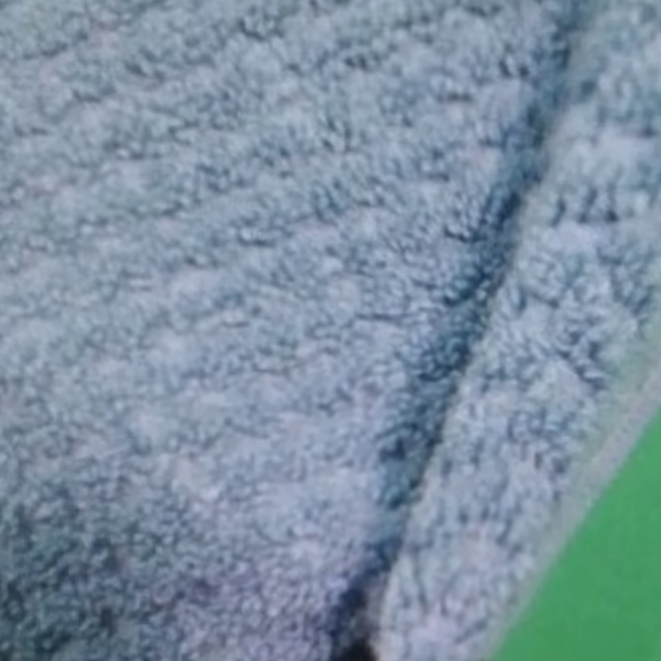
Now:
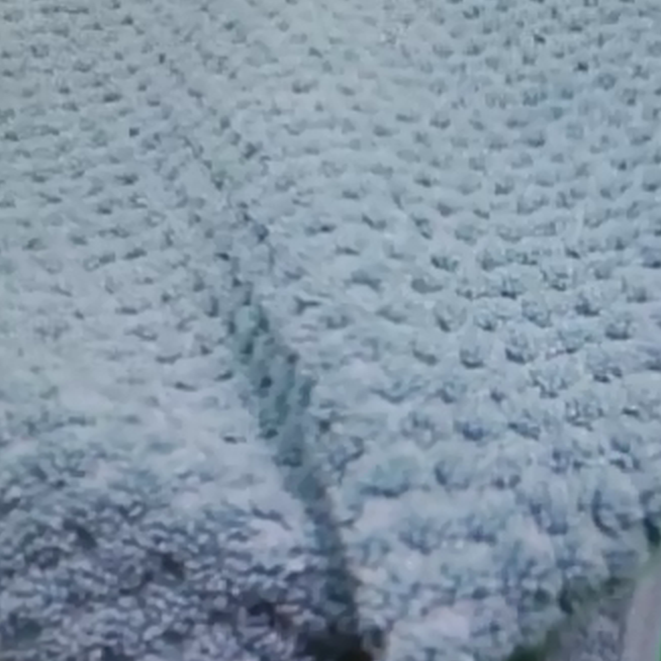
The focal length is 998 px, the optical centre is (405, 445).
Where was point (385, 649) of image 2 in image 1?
moved
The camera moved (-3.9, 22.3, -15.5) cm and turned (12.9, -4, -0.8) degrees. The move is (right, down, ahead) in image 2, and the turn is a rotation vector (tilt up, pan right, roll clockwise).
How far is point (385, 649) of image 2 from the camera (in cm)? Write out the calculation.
Match in image 1: it moved, so can't triangulate
Depth by eye ~ 10.8 cm
